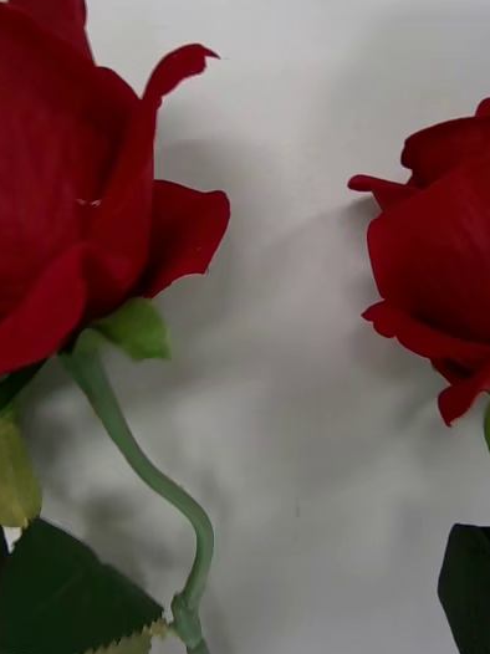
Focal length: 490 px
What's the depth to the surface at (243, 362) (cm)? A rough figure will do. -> I'd estimate 14cm.
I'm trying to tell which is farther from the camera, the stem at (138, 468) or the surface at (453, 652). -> The surface at (453, 652) is more distant.
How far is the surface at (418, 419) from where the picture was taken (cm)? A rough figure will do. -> Roughly 16cm.
